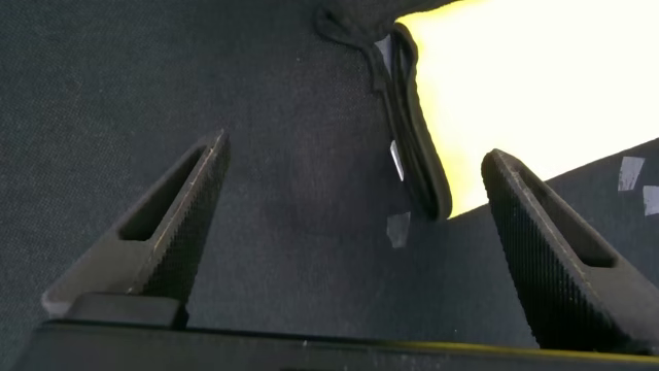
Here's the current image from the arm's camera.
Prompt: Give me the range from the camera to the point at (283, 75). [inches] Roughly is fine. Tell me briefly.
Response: Around 9 inches.

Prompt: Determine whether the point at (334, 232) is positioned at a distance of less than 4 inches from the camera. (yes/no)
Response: No

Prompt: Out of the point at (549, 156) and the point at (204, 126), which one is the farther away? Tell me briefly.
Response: Looks like the point at (549, 156).

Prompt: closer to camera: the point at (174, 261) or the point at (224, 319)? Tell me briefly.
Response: Going with the point at (174, 261).

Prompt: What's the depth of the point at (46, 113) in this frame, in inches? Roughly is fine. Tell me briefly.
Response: Roughly 8 inches.

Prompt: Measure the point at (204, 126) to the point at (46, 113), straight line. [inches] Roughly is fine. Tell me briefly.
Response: About 4 inches, straight-line.

